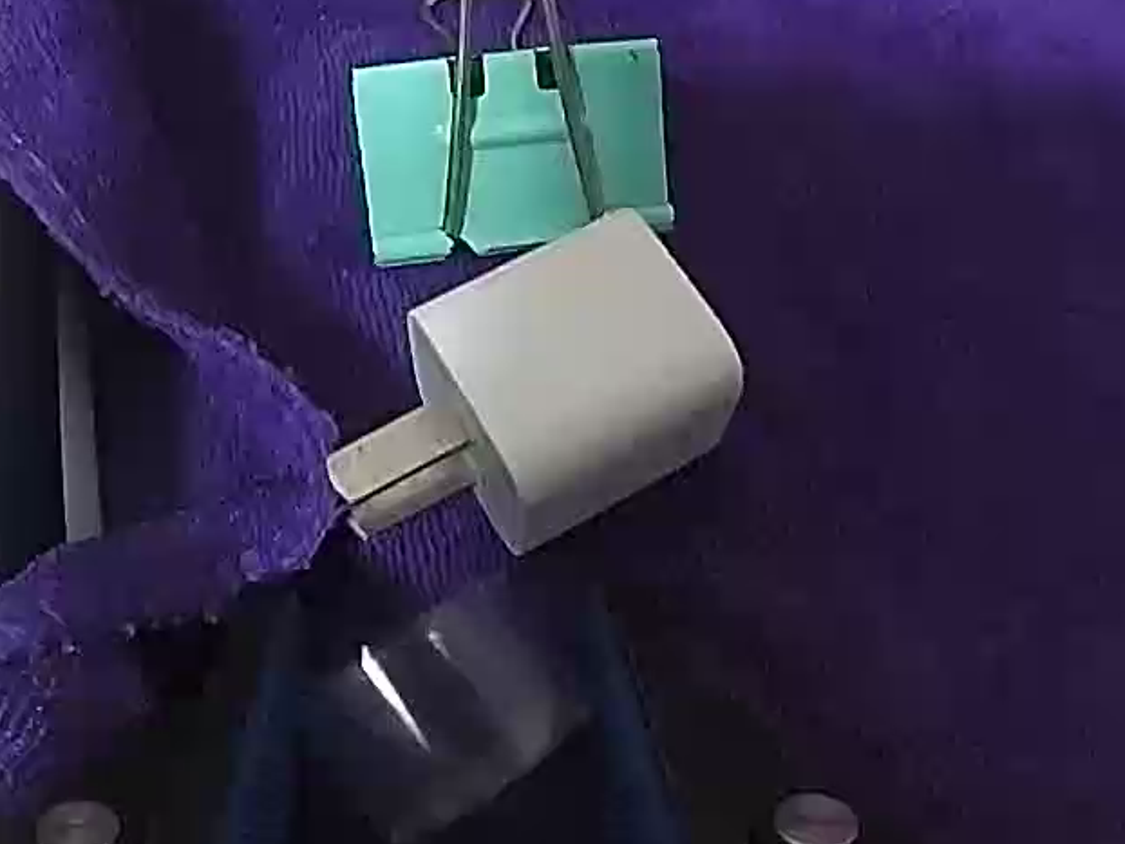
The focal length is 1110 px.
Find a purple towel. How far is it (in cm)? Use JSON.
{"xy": [1004, 346], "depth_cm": 14.2}
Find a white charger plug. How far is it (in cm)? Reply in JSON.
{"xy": [570, 400], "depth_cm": 11.3}
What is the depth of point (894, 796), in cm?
11.5
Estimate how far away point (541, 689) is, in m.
0.11
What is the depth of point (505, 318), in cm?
11.6
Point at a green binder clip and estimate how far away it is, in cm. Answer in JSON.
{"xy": [516, 147], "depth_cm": 14.4}
